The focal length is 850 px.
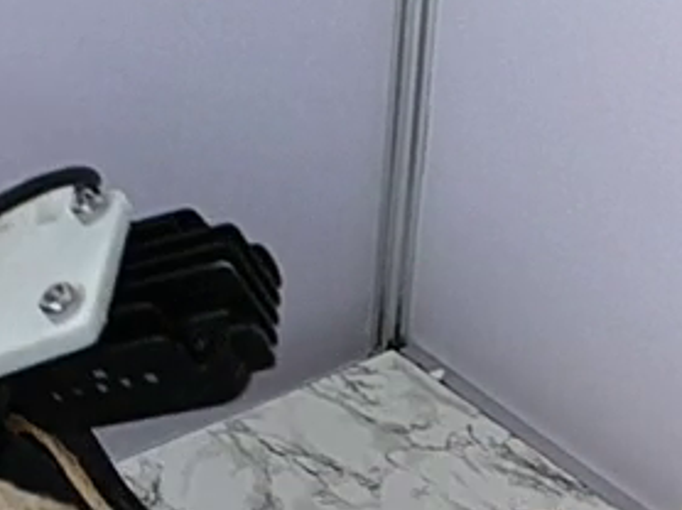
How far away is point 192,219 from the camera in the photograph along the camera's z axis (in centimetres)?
15.4

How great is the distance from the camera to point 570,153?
0.732 m

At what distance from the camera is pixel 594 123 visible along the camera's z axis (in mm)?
703

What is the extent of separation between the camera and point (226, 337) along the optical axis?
145mm

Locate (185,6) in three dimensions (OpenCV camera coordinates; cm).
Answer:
(-13.2, -21.3, 69.3)

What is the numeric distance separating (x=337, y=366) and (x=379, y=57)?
1.180ft

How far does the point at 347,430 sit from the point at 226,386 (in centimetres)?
68.0

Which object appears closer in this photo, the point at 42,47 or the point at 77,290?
the point at 77,290

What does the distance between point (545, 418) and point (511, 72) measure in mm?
344

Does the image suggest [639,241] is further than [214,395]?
Yes

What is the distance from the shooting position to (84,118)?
26.54 inches

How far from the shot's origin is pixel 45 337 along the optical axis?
0.134m

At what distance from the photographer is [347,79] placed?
0.834 m

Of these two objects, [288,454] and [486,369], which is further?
[486,369]

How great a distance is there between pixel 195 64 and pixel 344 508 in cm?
40.7

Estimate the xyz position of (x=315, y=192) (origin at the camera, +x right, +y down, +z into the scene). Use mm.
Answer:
(-26, -64, 862)

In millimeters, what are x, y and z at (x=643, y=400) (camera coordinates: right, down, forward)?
(273, 128, 721)

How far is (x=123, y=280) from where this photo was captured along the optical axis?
14.4 centimetres

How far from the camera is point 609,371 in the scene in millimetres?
748

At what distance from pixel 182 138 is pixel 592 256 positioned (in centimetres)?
38.0

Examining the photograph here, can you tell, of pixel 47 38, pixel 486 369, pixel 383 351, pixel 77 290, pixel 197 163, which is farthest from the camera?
pixel 383 351

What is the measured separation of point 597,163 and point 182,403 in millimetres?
622

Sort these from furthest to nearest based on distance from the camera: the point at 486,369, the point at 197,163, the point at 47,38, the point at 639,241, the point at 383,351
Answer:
the point at 383,351 → the point at 486,369 → the point at 197,163 → the point at 639,241 → the point at 47,38
